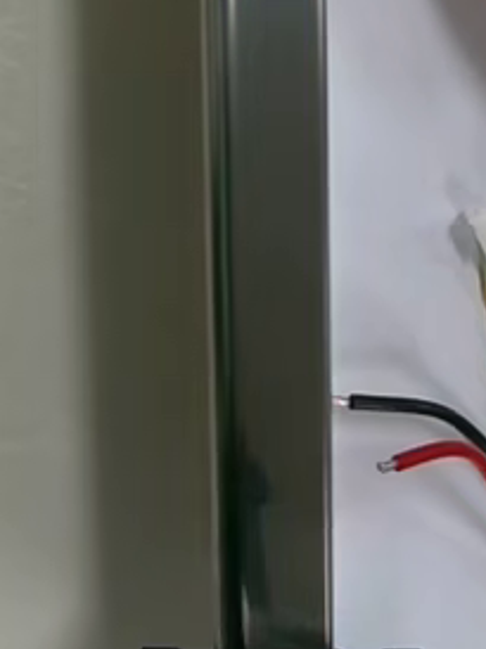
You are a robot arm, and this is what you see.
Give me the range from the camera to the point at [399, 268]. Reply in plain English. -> The camera is 13.4 cm from the point at [399, 268].
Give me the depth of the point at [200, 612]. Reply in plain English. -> That's 13.1 cm.
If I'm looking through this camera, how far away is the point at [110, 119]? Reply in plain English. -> Somewhere near 11.4 cm.
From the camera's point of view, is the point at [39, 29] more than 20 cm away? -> Nope
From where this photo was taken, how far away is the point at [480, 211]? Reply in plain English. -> The camera is 13.7 cm from the point at [480, 211].
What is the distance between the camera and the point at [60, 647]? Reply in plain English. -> I'd estimate 12.5 cm.
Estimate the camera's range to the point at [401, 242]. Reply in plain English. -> 13.3 cm from the camera.
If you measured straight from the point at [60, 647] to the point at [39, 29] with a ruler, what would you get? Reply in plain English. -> Roughly 7.7 cm in a straight line.
